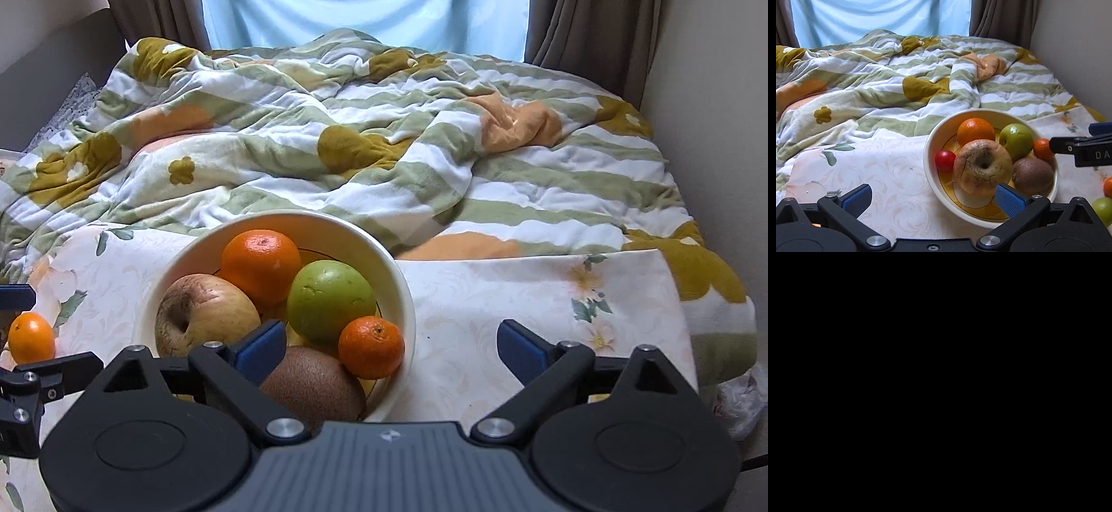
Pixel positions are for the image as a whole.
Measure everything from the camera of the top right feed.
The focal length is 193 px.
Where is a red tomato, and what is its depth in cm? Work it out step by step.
Pixel: (945, 160)
Edges: (941, 172), (947, 150)
Size in pixels = √((947 − 941)² + (172 − 150)²) = 23 px
Actual size ≈ 2.9 cm
Depth = focal length × actual size ÷ size in pixels = 193 × 2.9 ÷ 23 = 24.3 cm
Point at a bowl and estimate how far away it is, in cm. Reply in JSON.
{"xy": [985, 113], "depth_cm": 30.5}
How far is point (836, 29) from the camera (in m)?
1.07
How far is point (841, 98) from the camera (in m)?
0.59
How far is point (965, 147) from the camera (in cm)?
21.9
